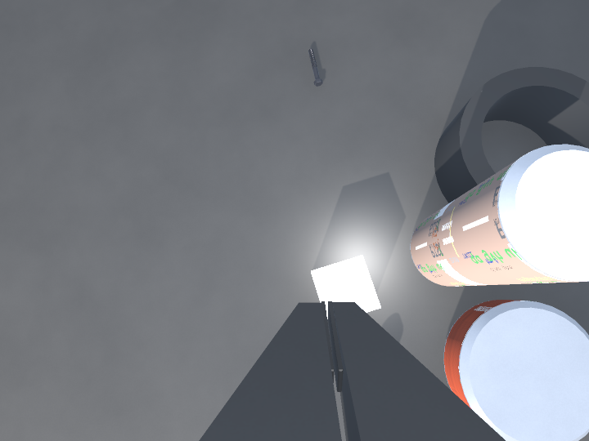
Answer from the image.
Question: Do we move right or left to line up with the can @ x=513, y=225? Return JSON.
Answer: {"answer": "right"}

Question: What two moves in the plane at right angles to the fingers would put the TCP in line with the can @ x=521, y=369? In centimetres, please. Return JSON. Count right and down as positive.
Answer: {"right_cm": 12.5, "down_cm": 9.5}

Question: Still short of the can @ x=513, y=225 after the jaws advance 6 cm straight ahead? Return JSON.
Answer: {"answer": false}

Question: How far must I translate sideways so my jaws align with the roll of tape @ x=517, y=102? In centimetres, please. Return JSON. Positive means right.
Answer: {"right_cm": 14.8}

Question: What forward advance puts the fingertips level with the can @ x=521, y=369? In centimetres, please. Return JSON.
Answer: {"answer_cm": 6.5}

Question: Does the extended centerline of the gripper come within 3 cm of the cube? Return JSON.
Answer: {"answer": false}

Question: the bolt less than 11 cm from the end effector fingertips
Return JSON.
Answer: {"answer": false}

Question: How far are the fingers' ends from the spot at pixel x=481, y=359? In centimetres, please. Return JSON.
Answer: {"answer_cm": 15.4}

